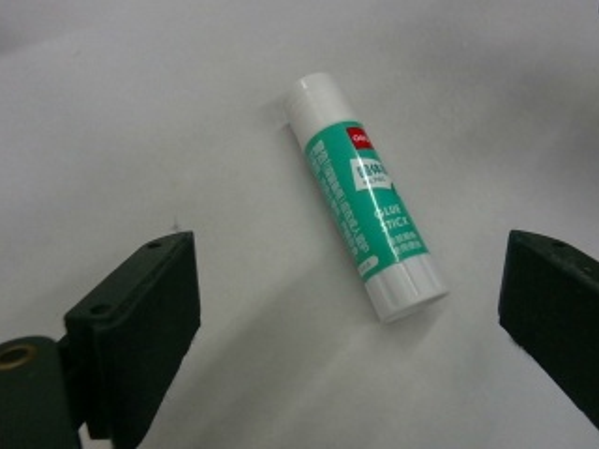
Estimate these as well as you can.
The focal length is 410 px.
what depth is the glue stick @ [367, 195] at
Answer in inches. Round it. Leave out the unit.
5
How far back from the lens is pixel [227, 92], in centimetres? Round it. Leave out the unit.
18
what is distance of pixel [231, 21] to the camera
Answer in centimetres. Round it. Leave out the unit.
20
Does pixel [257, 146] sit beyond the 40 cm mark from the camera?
No.
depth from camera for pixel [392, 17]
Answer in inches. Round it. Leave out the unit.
9
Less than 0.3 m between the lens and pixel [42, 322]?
Yes.
